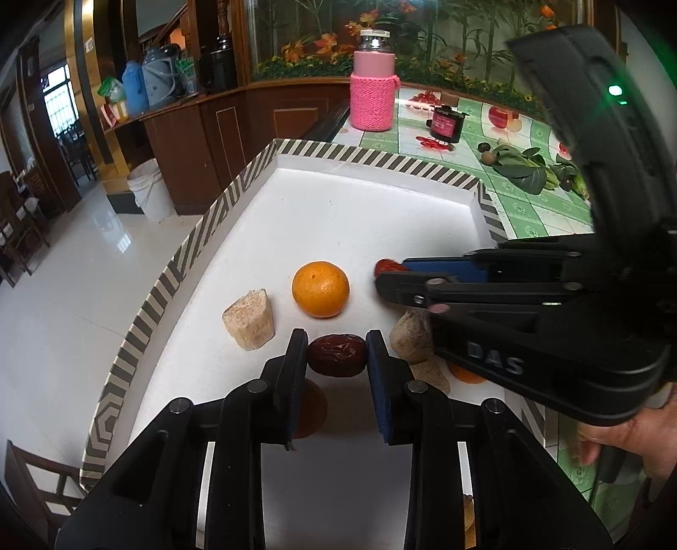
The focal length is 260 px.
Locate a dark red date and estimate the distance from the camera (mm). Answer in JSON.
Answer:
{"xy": [337, 354], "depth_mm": 113}

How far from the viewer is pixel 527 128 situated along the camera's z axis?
16.25 inches

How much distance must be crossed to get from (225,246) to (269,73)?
4.173ft

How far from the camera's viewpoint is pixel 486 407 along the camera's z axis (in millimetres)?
64

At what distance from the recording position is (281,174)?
0.854ft

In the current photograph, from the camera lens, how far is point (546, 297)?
6.7 cm

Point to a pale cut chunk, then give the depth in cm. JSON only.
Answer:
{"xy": [250, 319], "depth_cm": 13.4}

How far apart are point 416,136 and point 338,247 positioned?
0.32 m

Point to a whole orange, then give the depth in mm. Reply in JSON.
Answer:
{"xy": [321, 289], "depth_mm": 141}

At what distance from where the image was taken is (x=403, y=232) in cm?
21.5

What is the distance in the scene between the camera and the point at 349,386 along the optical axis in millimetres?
133

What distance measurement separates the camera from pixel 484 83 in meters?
0.86

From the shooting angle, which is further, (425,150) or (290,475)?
(425,150)

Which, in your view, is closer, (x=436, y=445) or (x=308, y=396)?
(x=436, y=445)

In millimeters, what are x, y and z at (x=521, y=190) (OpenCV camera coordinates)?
(270, -126, 294)

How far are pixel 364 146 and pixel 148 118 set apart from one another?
1349 mm

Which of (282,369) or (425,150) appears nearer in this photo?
(282,369)

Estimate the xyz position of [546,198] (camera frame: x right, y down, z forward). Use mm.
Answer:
(325, -120, 289)

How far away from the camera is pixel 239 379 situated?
0.428 ft

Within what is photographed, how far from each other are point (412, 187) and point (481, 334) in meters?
0.22
